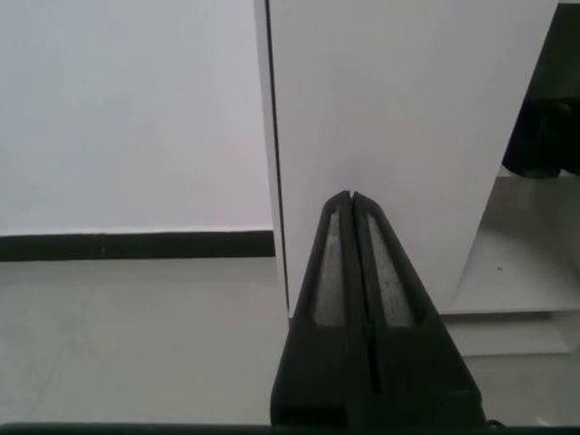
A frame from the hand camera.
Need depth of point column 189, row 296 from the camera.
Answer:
0.84 m
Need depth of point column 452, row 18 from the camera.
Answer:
0.34 m
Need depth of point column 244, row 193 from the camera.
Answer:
0.81 m
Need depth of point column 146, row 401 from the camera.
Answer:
0.68 m
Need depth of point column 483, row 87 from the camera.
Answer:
0.38 m
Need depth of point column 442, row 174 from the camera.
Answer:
0.44 m
